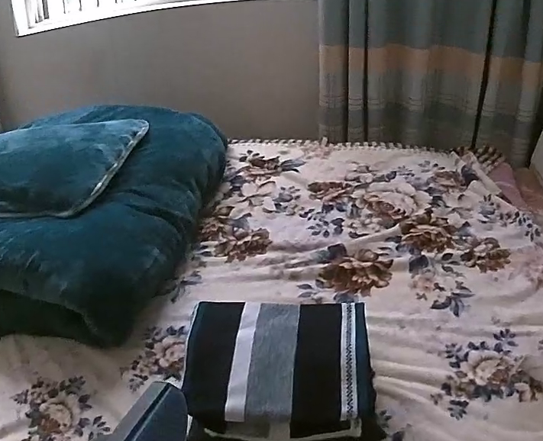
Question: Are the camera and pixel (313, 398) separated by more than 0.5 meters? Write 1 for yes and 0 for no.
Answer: 1

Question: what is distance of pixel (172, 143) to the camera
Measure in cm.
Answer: Roughly 119.8 centimeters from the viewpoint.

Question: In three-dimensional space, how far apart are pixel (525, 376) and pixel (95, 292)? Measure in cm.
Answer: I get 80.1 centimeters.

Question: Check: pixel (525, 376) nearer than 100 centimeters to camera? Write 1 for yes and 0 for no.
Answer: 1

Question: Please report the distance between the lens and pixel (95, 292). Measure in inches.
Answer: Somewhere near 32.4 inches.

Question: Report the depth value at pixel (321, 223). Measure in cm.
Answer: The camera is 115.2 centimeters from pixel (321, 223).

